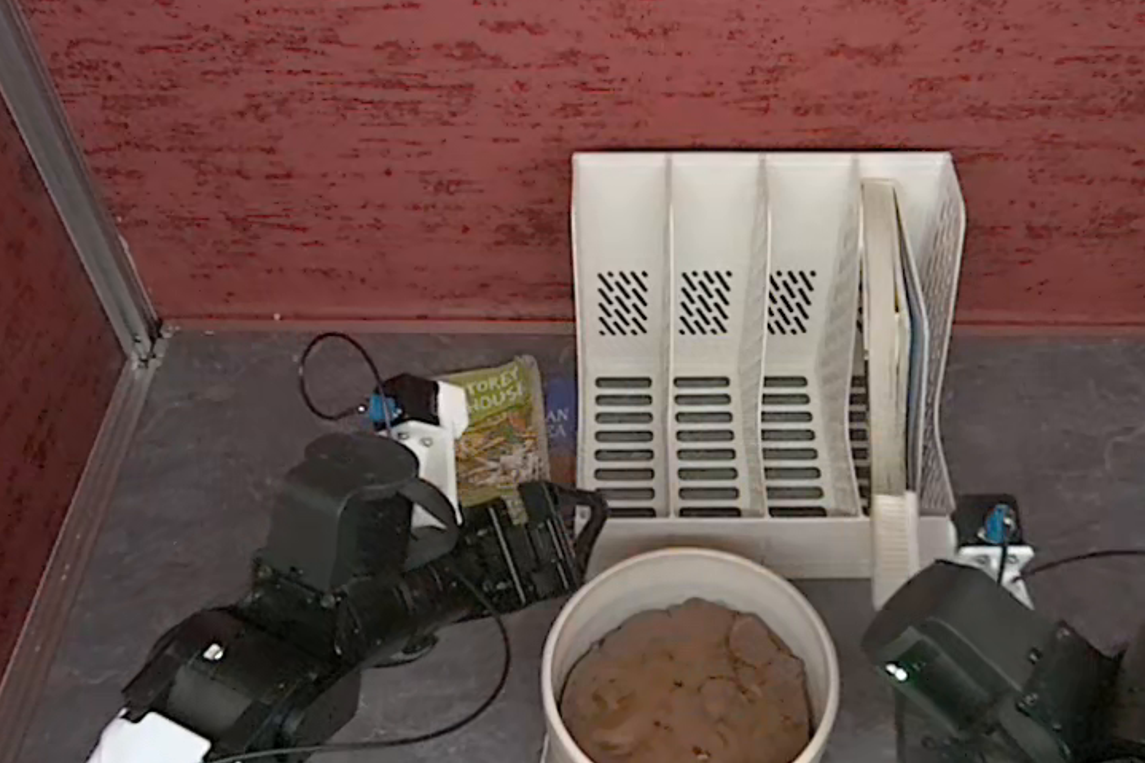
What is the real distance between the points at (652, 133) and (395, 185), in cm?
25.7
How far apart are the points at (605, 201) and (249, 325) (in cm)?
46.4
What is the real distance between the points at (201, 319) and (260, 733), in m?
0.86
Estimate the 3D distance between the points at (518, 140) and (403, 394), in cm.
50.4
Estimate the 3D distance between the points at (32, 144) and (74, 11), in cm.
13.7
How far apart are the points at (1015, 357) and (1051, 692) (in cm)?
77.7
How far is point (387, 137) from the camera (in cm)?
109.3
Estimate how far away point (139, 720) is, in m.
0.50
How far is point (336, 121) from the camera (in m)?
1.07
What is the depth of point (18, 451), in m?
1.05
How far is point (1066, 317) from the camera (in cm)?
126.8
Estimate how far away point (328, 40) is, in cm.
100.9
